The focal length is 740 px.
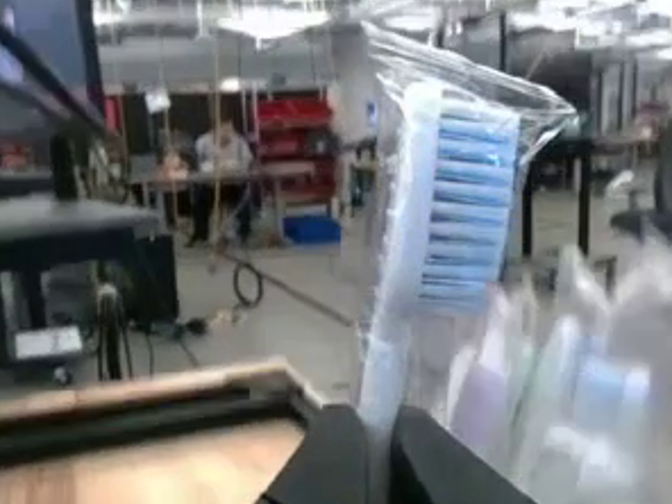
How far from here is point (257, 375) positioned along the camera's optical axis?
0.715m

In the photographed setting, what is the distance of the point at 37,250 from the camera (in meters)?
1.010

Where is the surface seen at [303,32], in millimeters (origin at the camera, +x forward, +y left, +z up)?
(6066, 273, 1746)

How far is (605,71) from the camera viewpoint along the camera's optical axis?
5.667m

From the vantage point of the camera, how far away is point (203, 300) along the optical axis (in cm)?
461.3

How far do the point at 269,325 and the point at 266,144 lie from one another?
2368 mm

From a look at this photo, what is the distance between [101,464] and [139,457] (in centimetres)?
3.1

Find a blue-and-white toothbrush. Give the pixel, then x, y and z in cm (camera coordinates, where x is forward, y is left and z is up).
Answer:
(452, 173), at (10.6, -1.6, 1.1)

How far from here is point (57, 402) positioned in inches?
26.45

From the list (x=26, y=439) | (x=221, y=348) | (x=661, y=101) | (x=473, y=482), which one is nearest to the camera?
(x=473, y=482)

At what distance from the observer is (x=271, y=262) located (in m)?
5.875

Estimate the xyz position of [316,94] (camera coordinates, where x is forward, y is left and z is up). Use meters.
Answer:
(6.160, 0.167, 1.279)

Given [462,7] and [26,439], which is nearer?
[26,439]

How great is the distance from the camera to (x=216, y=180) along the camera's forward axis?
5.980 m

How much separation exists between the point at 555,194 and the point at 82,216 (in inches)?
202.52

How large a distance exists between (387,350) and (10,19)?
3.177 ft

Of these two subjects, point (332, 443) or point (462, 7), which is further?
point (462, 7)

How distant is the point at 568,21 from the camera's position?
226.38 inches
